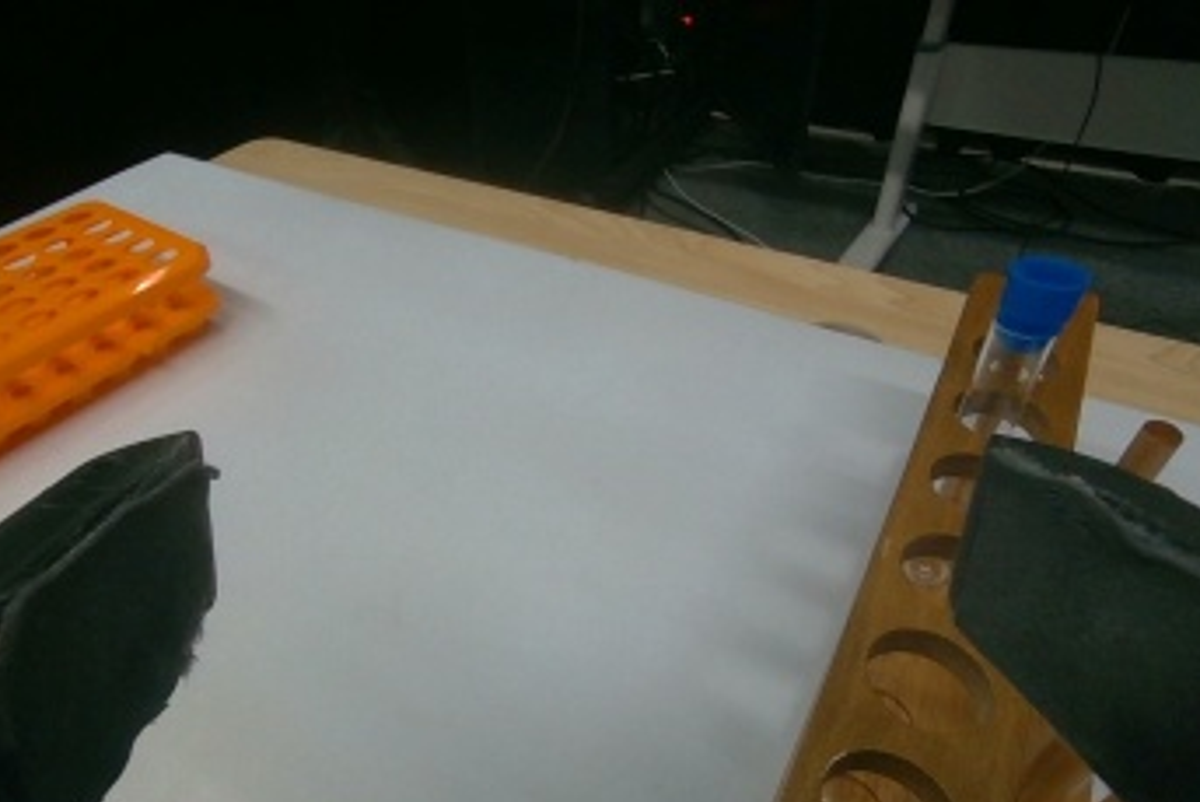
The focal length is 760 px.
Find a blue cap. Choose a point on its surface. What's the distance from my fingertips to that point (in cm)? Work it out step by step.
Where the fingertips would meet: at (562, 463), depth ≈ 11.2 cm
Blue cap: at (1047, 285), depth ≈ 17.5 cm
Forward = object depth - fingertip depth = 17.5 - 11.2 = 6.3 cm
Right of the fingertips ≈ 11.8 cm
Down from the fingertips ≈ -3.8 cm
Distance = sqrt(forward^2 + right^2 + down^2) = sqrt(6.3^2 + 11.8^2 + (-3.8)^2) = 13.9 cm
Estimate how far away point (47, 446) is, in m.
0.36
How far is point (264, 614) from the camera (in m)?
0.28
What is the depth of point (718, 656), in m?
0.25
